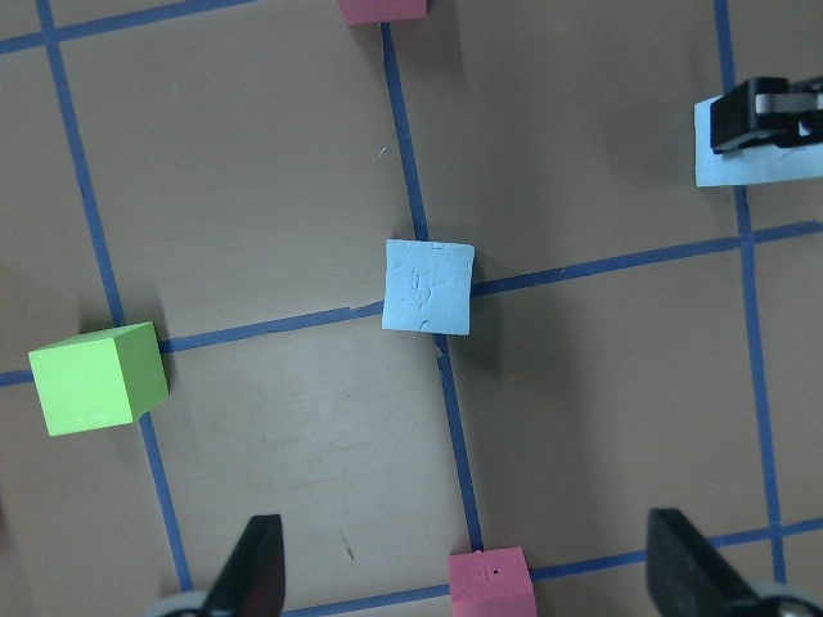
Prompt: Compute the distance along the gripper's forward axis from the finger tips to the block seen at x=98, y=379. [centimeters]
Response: 24.4 centimeters or so.

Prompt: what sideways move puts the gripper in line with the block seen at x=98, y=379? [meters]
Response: Best guess: 0.230 meters left.

